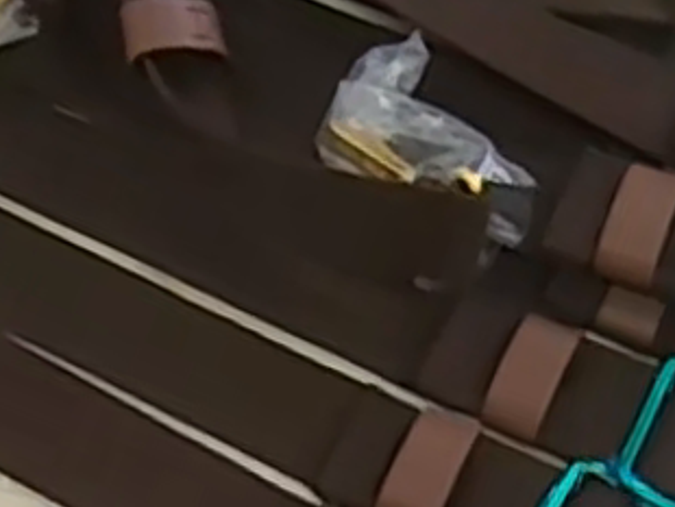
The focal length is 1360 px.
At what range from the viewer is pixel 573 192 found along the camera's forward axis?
0.402m

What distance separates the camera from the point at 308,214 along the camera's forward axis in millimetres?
417

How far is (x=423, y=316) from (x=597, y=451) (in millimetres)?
67

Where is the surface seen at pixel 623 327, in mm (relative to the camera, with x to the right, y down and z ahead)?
(85, 22, 399)

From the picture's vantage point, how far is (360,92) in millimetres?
415

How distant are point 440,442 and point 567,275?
6.5 cm

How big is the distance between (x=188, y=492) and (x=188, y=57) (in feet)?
0.434

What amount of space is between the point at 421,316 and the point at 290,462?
5.8 centimetres

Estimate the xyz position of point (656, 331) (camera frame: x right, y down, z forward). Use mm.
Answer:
(94, 23, 395)

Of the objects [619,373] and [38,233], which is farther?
[38,233]

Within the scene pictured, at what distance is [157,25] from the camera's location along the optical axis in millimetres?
419

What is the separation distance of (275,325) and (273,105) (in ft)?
0.228

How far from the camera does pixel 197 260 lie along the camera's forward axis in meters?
0.420

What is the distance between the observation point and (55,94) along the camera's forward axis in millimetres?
445

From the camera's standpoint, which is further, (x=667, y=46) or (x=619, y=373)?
(x=667, y=46)

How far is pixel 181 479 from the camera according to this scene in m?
0.403

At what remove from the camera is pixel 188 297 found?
0.421 metres

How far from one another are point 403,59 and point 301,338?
9.0cm

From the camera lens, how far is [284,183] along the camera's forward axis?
41.8 cm

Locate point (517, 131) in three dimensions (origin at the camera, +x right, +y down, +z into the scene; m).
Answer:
(0.055, -0.037, 0.413)
